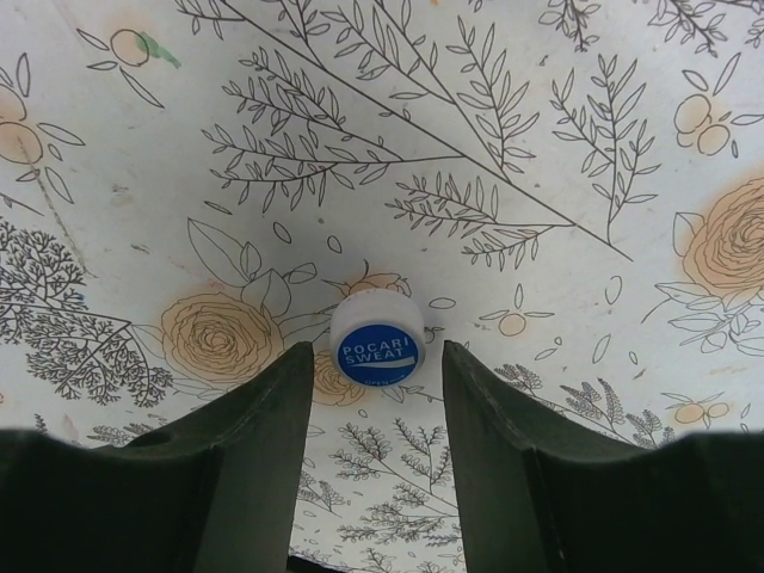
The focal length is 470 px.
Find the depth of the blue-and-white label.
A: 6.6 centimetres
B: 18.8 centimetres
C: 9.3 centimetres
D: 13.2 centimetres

D

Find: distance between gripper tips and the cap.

2.3 centimetres

